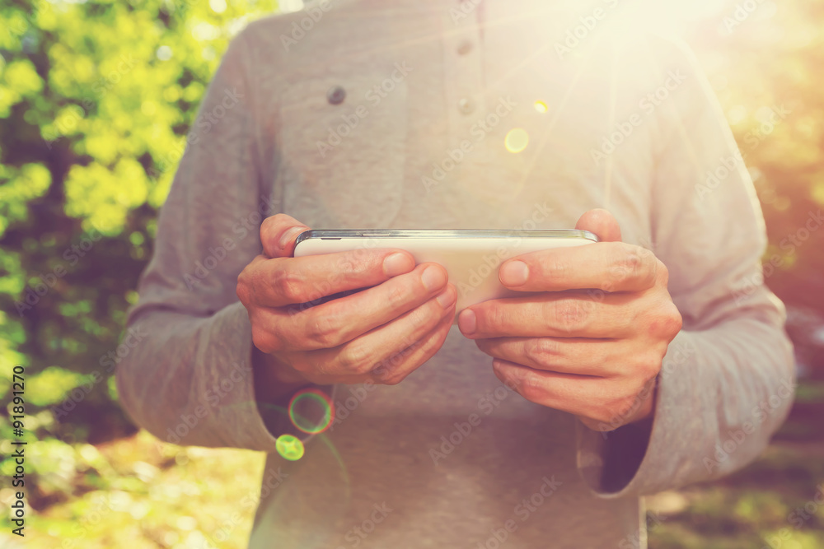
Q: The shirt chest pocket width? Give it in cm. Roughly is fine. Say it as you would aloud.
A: Ten centimetres
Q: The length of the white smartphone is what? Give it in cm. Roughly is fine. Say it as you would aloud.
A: Thirteen centimetres
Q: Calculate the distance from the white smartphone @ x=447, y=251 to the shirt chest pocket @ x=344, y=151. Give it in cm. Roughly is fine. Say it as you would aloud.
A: Seventeen centimetres
